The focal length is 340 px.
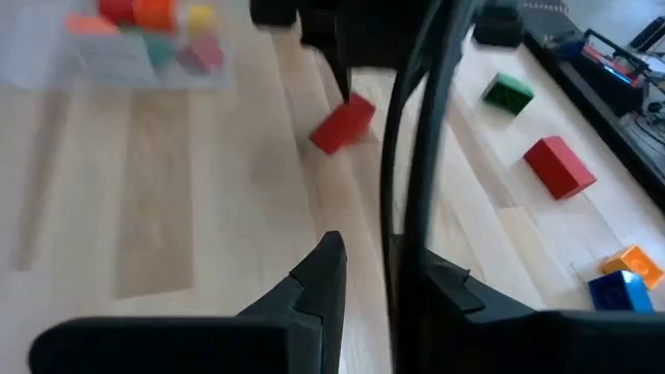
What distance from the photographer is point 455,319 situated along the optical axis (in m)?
0.060

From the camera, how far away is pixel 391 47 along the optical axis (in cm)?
17.3

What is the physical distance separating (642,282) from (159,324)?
358 mm

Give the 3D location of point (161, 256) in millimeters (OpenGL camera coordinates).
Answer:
(-116, -45, -222)

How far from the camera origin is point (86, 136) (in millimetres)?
258

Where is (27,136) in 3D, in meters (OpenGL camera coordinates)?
(-0.228, 0.038, -0.246)

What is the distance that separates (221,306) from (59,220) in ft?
0.397

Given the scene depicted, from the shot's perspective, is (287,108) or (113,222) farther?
(287,108)

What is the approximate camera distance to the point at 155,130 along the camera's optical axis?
27.6cm

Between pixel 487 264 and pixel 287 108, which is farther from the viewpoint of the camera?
pixel 287 108

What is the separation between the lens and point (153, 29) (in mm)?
324

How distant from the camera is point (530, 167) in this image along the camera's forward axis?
367 millimetres

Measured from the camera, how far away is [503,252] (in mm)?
292

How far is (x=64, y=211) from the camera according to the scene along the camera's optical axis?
8.76 inches

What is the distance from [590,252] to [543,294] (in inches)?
3.27

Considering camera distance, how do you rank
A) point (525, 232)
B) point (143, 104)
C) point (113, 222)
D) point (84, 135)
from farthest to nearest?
point (525, 232)
point (143, 104)
point (84, 135)
point (113, 222)

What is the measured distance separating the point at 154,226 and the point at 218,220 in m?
0.042
